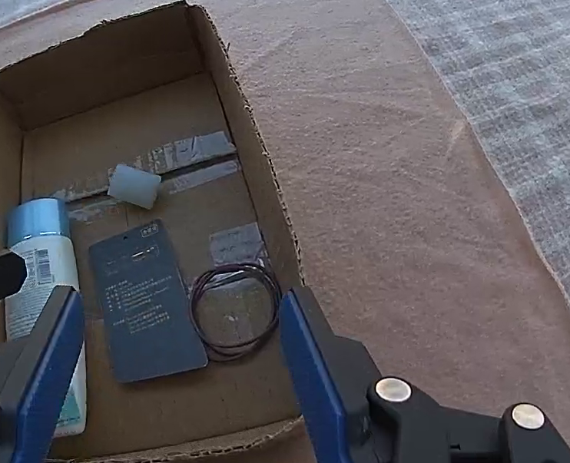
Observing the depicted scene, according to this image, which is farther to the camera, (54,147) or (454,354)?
(54,147)

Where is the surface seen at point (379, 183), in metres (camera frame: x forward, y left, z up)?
(0.282, -0.057, 0.028)

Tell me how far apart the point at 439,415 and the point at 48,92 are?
32.0 centimetres

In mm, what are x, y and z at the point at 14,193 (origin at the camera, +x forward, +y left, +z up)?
(283, 181, 23)

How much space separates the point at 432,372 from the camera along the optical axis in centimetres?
23.4

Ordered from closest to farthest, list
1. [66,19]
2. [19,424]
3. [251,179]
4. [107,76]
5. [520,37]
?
[19,424]
[251,179]
[107,76]
[520,37]
[66,19]

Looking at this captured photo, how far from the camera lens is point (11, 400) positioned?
0.069 m

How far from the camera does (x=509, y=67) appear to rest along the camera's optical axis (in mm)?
317

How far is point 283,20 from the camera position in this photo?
0.350 m

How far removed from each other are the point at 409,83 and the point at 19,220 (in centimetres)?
27.2

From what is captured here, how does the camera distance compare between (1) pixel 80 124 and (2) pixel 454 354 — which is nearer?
(2) pixel 454 354

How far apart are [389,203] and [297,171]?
6.0 cm

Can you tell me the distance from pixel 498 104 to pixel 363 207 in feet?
0.431

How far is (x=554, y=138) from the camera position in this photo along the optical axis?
28.9 cm

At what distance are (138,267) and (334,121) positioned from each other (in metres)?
0.154

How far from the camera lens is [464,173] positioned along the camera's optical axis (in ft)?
0.918

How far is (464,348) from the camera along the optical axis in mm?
238

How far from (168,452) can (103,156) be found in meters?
0.197

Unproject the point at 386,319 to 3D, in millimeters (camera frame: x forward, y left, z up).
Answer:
(248, -56, -47)

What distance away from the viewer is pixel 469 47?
0.327 m

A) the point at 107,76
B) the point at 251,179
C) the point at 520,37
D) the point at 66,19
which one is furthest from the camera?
the point at 66,19

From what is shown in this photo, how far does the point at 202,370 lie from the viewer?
0.773 feet

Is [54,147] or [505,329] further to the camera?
[54,147]
